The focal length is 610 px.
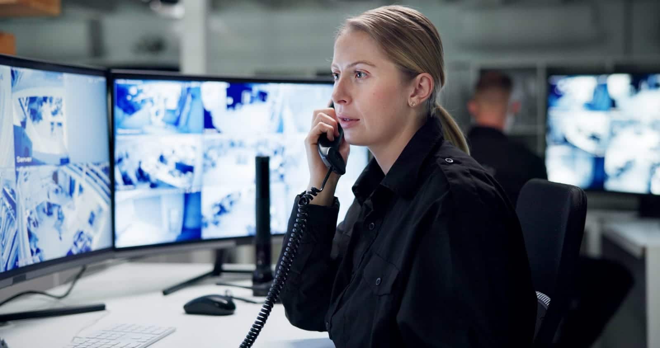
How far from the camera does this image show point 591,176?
378 cm

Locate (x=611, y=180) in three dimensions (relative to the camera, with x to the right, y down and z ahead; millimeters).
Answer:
(1675, 38, 3617)

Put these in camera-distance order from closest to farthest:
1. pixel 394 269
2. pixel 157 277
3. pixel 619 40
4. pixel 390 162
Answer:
pixel 394 269, pixel 390 162, pixel 157 277, pixel 619 40

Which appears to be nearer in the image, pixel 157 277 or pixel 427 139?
pixel 427 139

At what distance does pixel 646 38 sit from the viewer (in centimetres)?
597

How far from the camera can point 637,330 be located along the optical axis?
12.5 ft

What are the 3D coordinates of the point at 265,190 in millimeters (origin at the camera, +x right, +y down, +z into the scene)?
(-183, 46, 1720)

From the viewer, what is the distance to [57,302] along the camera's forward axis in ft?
5.28

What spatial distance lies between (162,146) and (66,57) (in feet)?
21.9

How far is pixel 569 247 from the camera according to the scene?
1.17m

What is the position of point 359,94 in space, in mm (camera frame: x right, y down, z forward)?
(60, -161, 1229)

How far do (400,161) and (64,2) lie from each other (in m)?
7.07

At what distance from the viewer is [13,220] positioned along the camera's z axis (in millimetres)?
1348

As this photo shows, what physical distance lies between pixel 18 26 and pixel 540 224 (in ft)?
27.1

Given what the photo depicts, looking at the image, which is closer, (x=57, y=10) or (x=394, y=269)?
(x=394, y=269)

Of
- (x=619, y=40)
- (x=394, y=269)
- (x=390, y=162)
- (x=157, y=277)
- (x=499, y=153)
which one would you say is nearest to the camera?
(x=394, y=269)

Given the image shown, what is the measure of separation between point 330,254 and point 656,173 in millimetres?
2650

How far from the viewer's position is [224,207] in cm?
177

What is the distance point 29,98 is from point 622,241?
9.50ft

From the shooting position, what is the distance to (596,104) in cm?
376

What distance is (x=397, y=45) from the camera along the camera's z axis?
46.9 inches

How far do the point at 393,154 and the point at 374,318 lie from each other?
0.36m

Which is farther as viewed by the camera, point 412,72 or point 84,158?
point 84,158
